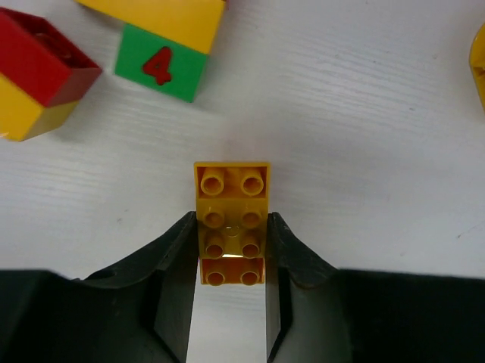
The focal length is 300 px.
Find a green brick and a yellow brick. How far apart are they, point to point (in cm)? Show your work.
Green brick: pixel (140, 44), depth ≈ 10.5 cm
Yellow brick: pixel (186, 22), depth ≈ 10.2 cm
Difference across the image ≈ 1.8 cm
Depth difference = 10.5 - 10.2 = 0.3 cm
Straight-line distance = √(difference across the image² + depth difference²) = √(1.8² + 0.3²) = 1.8 cm
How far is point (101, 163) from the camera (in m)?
0.152
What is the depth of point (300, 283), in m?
0.064
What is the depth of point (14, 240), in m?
0.167
